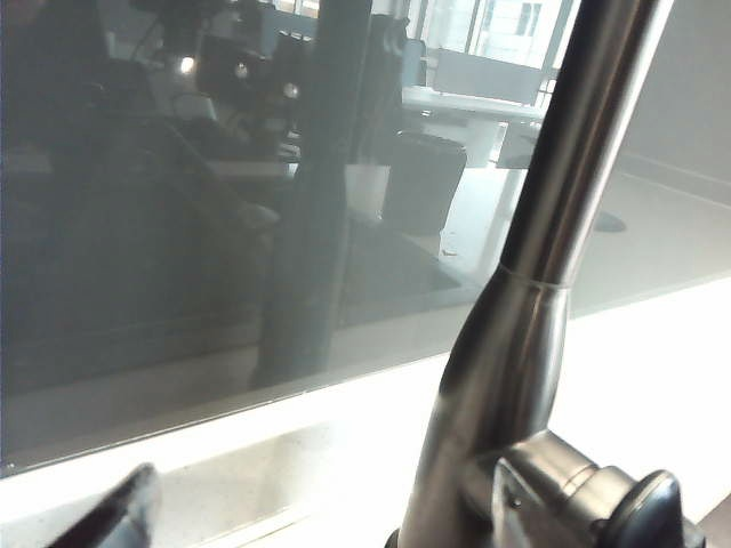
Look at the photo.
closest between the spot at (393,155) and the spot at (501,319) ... spot at (501,319)
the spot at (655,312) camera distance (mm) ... 445
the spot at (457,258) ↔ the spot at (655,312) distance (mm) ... 276
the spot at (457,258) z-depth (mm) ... 257
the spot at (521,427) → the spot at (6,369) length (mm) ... 161
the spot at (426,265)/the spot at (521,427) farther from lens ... spot at (426,265)
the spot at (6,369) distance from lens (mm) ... 153
